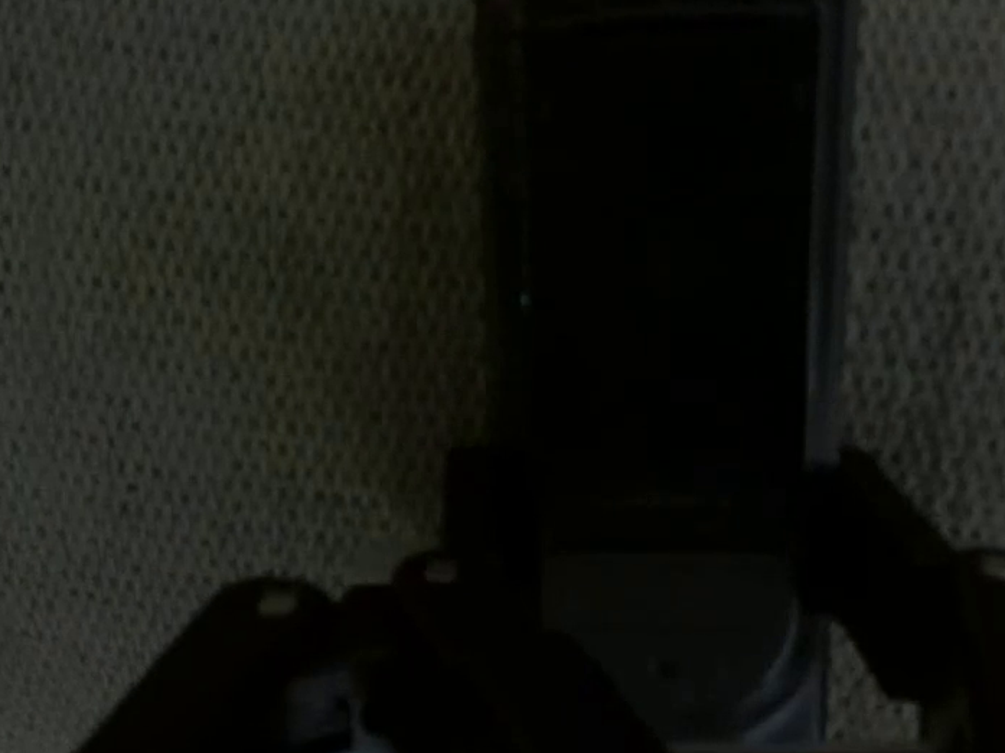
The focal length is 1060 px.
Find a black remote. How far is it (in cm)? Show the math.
Location: (672, 269)
Edges: (490, 316), (842, 331)
Size in pixels = sqrt((842 - 490)^2 + (331 - 316)^2) = 352 px
Actual size ≈ 5.0 cm
Distance from the camera = focal length * actual size / size in pixels = 1060 * 5.0 / 352 = 15.1 cm
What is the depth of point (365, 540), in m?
0.177
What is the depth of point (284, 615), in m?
0.113
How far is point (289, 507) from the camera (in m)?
0.177
